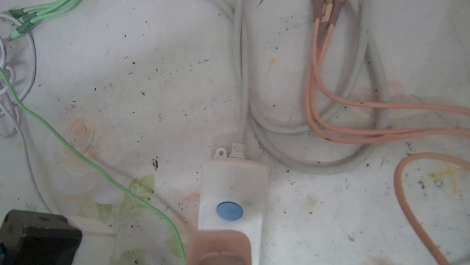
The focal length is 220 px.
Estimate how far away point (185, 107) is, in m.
0.207
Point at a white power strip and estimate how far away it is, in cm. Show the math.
Position in the image: (234, 183)
Edge pixels: (199, 203), (267, 207)
Size in the image = √((267 - 199)² + (207 - 203)²) = 68 px
True size ≈ 5.2 cm
Distance from the camera = focal length · true size / size in the image = 220 · 5.2 / 68 = 16.8 cm
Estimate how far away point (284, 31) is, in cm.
18.4
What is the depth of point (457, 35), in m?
0.154
